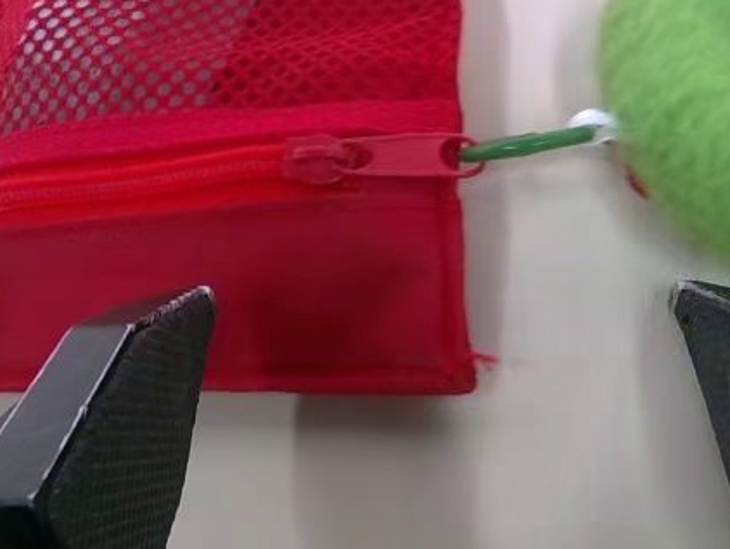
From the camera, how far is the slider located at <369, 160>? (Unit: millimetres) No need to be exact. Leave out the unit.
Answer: 107
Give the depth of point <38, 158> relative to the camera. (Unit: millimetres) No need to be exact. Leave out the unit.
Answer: 127
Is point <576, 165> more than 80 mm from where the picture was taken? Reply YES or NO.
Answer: YES.
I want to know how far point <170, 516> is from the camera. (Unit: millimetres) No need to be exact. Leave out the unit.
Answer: 80
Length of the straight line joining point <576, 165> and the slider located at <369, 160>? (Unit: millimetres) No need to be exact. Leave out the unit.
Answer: 36
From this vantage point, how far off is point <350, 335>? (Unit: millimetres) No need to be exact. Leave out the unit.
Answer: 104
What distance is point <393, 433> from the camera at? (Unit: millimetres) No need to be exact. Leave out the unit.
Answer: 102
